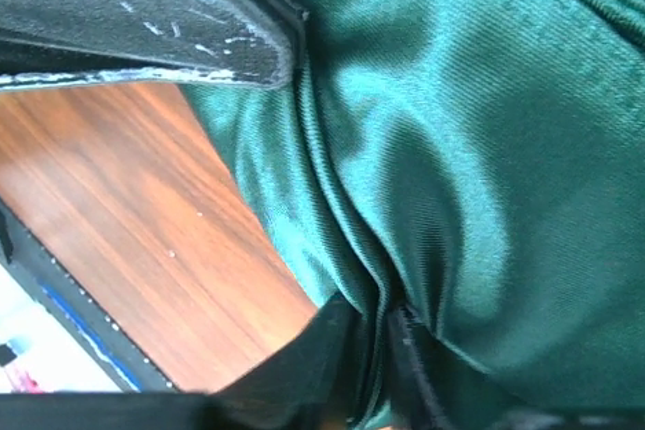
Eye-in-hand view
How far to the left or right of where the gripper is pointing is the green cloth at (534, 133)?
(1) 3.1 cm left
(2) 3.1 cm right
2
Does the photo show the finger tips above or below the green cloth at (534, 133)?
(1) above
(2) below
2
